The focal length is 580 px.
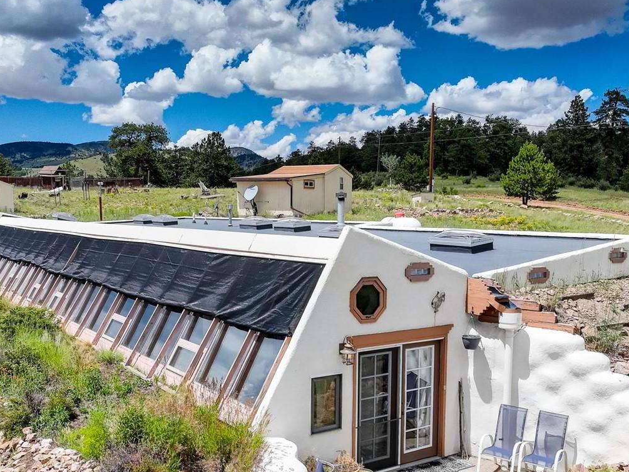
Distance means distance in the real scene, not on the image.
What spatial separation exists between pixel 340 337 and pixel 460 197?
3653cm

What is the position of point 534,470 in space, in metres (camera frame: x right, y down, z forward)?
(3.18, 3.38, 8.09)

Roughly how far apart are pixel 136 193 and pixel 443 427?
148ft

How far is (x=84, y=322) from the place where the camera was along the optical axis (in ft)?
42.7

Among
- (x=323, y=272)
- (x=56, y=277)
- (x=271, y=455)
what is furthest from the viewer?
(x=56, y=277)

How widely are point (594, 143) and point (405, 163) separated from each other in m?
23.7

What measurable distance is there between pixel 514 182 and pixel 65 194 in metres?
36.4

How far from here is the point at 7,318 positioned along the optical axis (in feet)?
43.3

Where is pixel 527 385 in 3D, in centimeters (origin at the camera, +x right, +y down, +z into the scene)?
(320, 224, 854)

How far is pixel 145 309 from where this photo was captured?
37.6 feet

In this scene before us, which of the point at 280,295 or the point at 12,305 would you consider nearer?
the point at 280,295

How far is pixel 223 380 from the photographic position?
8291 millimetres

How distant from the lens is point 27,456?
24.2ft

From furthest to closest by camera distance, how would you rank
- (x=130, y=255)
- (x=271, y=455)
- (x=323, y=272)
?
1. (x=130, y=255)
2. (x=323, y=272)
3. (x=271, y=455)

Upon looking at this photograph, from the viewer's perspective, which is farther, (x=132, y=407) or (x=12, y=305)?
(x=12, y=305)

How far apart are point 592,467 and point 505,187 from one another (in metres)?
37.3

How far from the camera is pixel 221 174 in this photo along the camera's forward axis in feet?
244

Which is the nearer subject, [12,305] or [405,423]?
[405,423]

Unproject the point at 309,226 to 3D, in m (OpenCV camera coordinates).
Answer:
(-0.13, -0.22, 15.79)

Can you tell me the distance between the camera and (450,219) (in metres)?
29.3

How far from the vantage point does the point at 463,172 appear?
68.3 meters

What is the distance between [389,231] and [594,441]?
10.2 m

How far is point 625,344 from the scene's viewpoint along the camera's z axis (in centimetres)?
931
